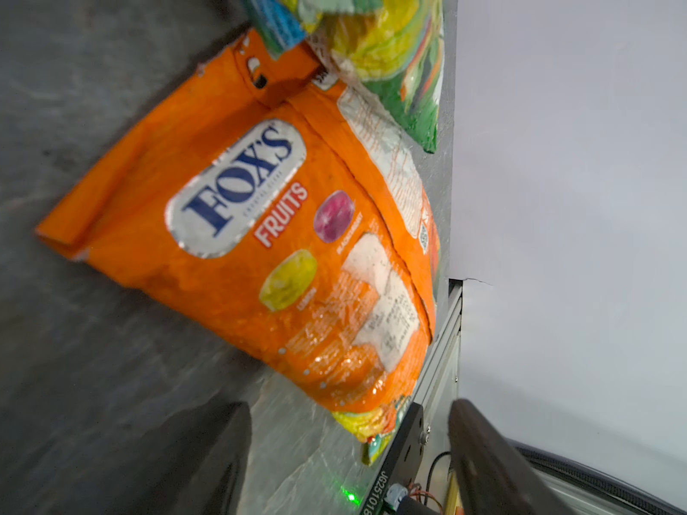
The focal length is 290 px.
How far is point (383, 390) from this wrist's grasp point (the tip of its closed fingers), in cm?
2.3

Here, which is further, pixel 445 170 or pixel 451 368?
pixel 451 368

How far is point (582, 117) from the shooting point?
0.317 metres

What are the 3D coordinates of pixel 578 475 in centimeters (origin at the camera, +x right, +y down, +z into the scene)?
(34.7, 30.1, 42.9)

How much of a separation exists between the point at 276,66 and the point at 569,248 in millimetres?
417

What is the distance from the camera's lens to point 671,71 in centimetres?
27.3

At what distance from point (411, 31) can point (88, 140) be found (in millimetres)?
80

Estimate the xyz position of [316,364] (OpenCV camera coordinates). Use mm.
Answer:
(-8, 31, 91)

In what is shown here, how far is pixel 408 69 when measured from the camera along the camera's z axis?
90mm

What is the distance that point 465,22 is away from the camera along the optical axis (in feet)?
1.090

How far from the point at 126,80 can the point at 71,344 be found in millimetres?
54

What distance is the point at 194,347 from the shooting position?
0.273 feet

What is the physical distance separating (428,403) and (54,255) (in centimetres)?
36.0

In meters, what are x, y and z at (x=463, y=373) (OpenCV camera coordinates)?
(0.216, 0.194, 0.521)

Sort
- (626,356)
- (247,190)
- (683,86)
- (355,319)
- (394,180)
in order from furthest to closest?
(626,356) → (683,86) → (394,180) → (355,319) → (247,190)

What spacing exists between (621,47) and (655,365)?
358mm

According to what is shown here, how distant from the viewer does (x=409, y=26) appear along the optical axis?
75mm

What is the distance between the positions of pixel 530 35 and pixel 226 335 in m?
0.416

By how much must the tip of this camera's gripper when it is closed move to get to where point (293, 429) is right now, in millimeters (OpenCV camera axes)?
(-21, 20, 31)

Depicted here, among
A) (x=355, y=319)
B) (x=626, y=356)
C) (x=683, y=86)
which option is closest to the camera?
(x=355, y=319)

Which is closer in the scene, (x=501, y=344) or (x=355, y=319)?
(x=355, y=319)

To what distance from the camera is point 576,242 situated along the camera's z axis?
36.1 cm

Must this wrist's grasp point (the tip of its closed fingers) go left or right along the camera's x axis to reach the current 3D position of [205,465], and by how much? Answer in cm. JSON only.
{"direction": "left", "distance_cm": 3.2}

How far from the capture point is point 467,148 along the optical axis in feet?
1.259

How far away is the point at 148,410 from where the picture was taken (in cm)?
7.4

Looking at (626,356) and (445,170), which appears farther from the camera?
(626,356)

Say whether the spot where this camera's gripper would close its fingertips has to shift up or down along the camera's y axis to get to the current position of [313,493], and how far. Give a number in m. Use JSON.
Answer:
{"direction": "down", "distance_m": 0.060}
